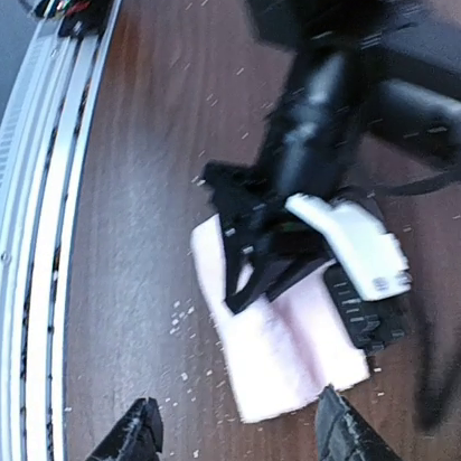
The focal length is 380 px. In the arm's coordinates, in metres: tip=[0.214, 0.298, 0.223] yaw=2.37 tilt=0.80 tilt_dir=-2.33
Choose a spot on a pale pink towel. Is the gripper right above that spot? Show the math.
Pale pink towel: at (289, 347)
Spot straight below the gripper: (244, 382)
Offset right in the picture ≈ 0.034 m
Offset up in the picture ≈ 0.026 m
Picture right, in the arm's axes = (cos(yaw), sin(yaw)) = (cos(2.37), sin(2.37)) = (-0.717, 0.697)
Picture up, in the arm's axes = (-sin(yaw), cos(yaw)) = (-0.697, -0.717)
Move = offset right × picture right + offset up × picture up = 0.034 × (-0.717, 0.697) + 0.026 × (-0.697, -0.717) = (-0.042, 0.005) m
New position = tip + move = (0.214, 0.298) + (-0.042, 0.005) = (0.172, 0.303) m
Length of the move = √((-0.042)² + 0.005²) = 0.042 m
Lined up (within 0.02 m)? 0.042 ≥ 0.02, so no
